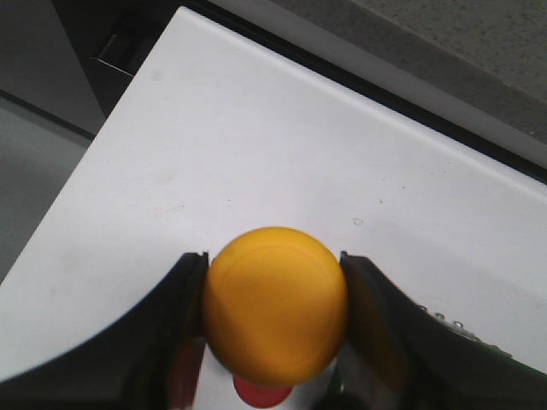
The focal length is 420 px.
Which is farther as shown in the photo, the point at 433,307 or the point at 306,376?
the point at 433,307

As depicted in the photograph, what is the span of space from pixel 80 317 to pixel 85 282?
0.025m

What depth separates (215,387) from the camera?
1.027 feet

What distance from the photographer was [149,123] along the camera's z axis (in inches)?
13.94

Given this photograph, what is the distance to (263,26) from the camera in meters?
0.384

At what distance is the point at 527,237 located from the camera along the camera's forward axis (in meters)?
0.391

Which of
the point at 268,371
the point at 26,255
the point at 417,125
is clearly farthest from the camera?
the point at 417,125

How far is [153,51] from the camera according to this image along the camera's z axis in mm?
371

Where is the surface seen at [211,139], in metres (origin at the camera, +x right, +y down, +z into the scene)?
(-0.054, -0.040, 0.360)

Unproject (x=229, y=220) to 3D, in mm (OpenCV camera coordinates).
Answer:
(-37, 29, 345)

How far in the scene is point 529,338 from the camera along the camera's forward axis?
0.365m

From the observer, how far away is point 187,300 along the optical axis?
9.1 cm

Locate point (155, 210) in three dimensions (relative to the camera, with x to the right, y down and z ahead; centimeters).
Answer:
(-9.5, 2.0, 33.6)

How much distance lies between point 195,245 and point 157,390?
0.269 m

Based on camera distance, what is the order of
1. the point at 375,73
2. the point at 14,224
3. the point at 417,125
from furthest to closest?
the point at 14,224 > the point at 417,125 > the point at 375,73

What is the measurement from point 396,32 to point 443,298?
0.223m

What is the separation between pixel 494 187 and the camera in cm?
39.9

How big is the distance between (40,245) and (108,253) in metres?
0.048

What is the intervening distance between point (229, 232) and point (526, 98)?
0.250 meters

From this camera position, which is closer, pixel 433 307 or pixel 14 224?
pixel 433 307

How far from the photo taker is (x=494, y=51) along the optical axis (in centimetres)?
31.9

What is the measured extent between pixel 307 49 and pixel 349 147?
9.8 centimetres

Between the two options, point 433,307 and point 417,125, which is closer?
point 433,307
